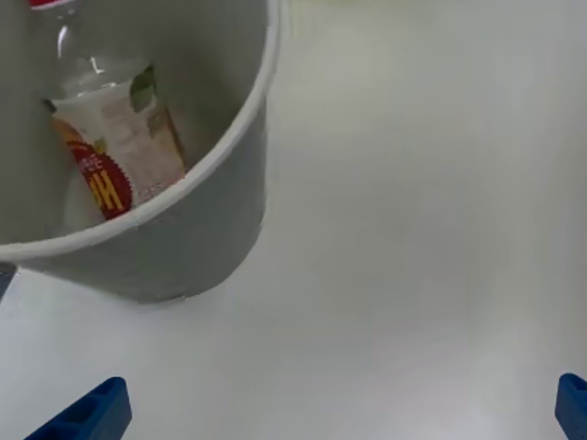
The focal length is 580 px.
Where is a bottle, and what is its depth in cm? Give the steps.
Location: (113, 113)
Endpoints: (44, 101), (140, 53)
Span in pixels = √((140 − 44)² + (101 − 53)²) = 107 px
Physical span ≈ 6.0 cm
Depth = focal length × physical span / span in pixels = 580 × 6.0 / 107 = 32.5 cm
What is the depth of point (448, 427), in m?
0.42
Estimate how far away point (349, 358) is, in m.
0.43
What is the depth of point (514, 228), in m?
0.47
